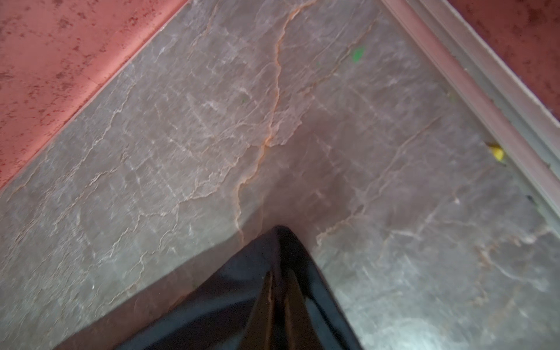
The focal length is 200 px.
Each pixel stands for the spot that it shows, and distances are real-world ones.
**Question:** How far is pixel (x=74, y=80) away from pixel (x=290, y=210)?
**Answer:** 23.9 centimeters.

**Question:** Pixel (x=495, y=187) — depth?
**Answer:** 9.8 centimeters.

**Question:** How far does the camera sit from pixel (x=184, y=280)?
**Answer:** 14.6 centimeters.

